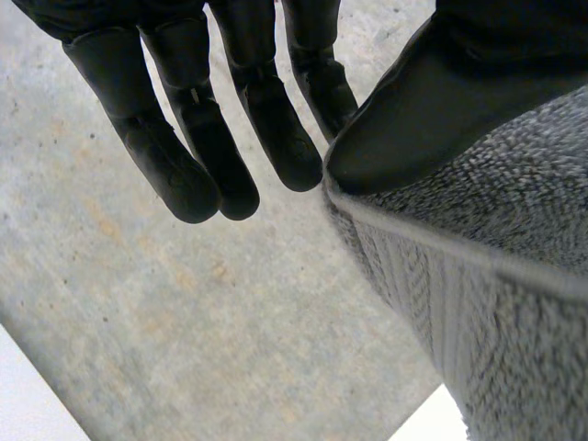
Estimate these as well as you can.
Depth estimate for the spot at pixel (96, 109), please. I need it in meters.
0.652

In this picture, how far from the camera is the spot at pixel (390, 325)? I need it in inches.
25.5

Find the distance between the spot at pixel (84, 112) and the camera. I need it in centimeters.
64.9

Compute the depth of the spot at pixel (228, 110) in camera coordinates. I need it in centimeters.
68.1

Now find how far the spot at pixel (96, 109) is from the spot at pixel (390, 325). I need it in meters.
0.663

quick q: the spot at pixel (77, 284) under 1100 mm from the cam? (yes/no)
Yes

